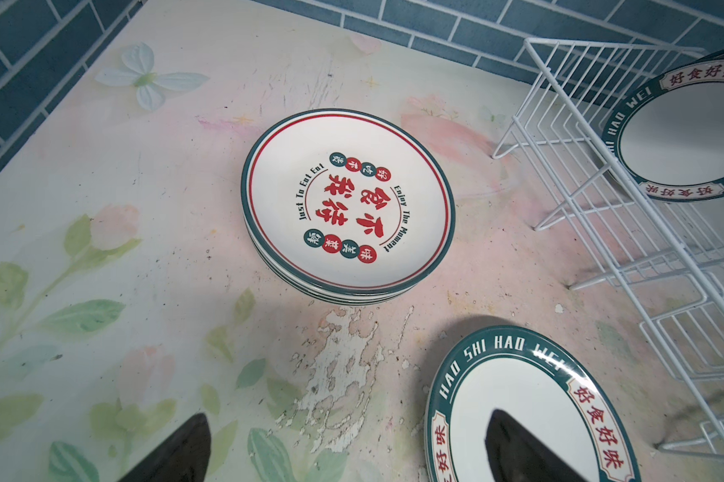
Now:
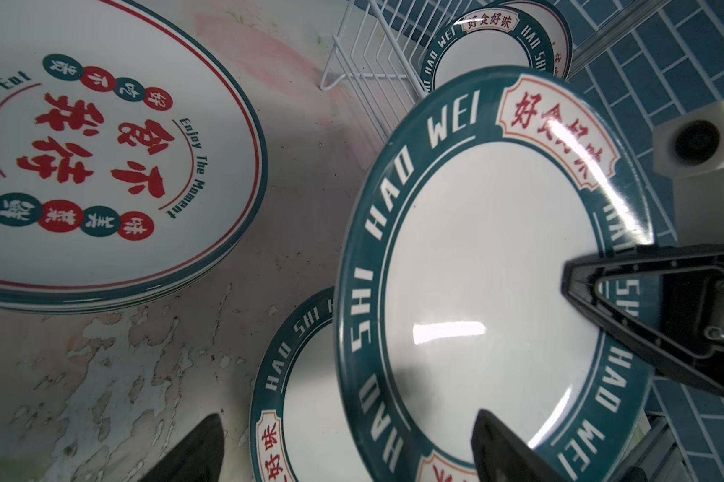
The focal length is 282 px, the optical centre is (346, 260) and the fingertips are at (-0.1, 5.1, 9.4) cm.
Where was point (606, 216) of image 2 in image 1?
out of view
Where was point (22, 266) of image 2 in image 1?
[316, 268]
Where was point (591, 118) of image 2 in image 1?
out of view
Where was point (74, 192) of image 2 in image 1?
[338, 230]
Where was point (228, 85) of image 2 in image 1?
[429, 161]
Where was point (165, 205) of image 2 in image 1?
[383, 242]
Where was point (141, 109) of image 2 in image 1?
[373, 181]
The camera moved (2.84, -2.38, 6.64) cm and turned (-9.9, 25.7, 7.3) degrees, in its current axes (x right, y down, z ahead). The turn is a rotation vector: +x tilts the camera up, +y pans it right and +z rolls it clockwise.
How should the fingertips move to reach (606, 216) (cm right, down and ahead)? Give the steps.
Same point in image 1: out of view, so can't triangulate
Estimated depth ~ 14.2 cm
Right of the camera = (x - centre x) * depth / focal length = (606 - 346) * 14.2 / 282 = 13.1 cm
Down from the camera = (y - centre y) * depth / focal length = (216 - 260) * 14.2 / 282 = -2.2 cm
Offset = (right, down, depth) - fingertips = (13.1, -2.2, 14.2) - (-0.1, 5.1, 9.4) = (13.2, -7.3, 4.8) cm
Between the fingers? no
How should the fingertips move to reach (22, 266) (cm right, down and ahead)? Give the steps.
Same point in image 1: (316, 268)
Lens distortion: small
With the camera's turn undone = (316, 268) rotated by (9.9, -25.7, -7.3) degrees = (168, 229)
Disparity in x = 168 - 22 = 146 px
Pixels from centre = 168 - 346 = -178 px
Depth = (focal length * move right - pixels from centre * move ahead) / disparity = (282 * 2.84 - (-178) * 6.64) / 146 = (800.88 - (-1181.92)) / 146 = 1982.8 / 146 = 13.6 cm
Right of the camera = (x - centre x) * depth / focal length = (22 - 346) * 13.6 / 282 = -15.6 cm
Down from the camera = (y - centre y) * depth / focal length = (266 - 260) * 13.6 / 282 = 0.3 cm
Offset = (right, down, depth) - fingertips = (-15.6, 0.3, 13.6) - (-0.1, 5.1, 9.4) = (-15.5, -4.8, 4.2) cm
Between the fingers? no
